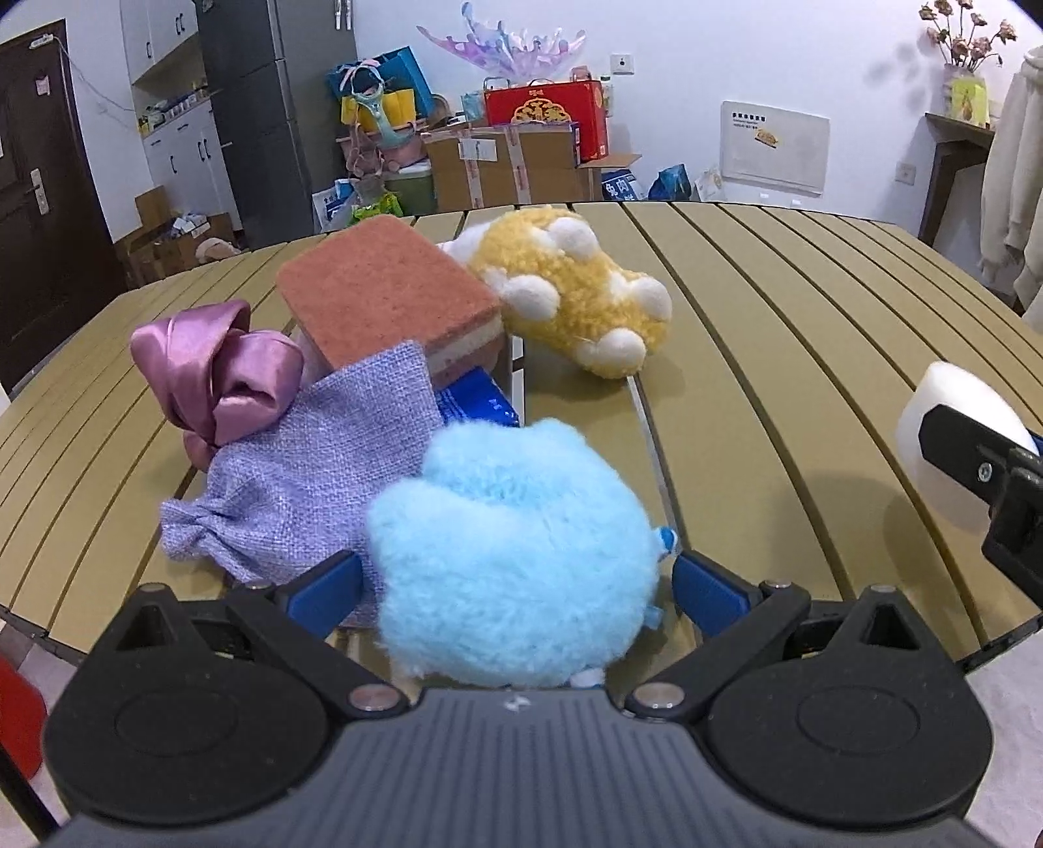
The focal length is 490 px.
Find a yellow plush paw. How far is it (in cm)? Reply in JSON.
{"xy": [574, 294], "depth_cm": 19.9}
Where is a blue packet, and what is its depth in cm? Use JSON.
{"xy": [480, 405], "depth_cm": 19.6}
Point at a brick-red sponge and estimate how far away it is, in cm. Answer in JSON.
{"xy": [392, 301], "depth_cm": 18.8}
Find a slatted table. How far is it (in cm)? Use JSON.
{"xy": [783, 340], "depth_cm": 26.6}
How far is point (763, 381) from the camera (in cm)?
23.6
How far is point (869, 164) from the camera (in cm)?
130.4
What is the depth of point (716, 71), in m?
1.350
